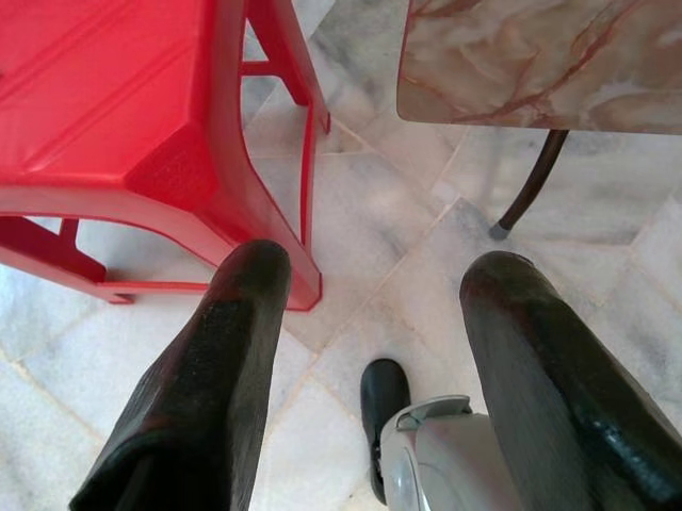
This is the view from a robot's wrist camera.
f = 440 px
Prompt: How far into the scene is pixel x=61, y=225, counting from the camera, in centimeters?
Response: approx. 52.8cm

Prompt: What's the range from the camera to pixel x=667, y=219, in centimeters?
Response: approx. 67.7cm

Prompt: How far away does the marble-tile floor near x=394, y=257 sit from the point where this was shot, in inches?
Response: approx. 26.6in

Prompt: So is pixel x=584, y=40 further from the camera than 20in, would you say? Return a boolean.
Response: false

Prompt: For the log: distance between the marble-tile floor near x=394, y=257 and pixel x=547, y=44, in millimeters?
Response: approx. 388mm

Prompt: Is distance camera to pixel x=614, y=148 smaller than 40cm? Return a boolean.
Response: false

